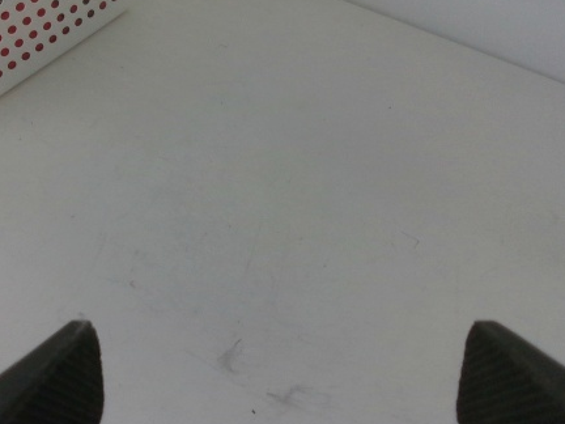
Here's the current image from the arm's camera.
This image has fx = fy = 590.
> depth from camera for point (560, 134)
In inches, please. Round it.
21 in.
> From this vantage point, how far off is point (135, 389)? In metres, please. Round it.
I'd estimate 0.42 m.
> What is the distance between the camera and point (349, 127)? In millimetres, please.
Around 547 mm.
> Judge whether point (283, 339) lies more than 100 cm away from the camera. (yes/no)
No
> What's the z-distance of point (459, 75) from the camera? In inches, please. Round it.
Maybe 23 in.
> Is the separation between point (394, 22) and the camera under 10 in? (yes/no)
No
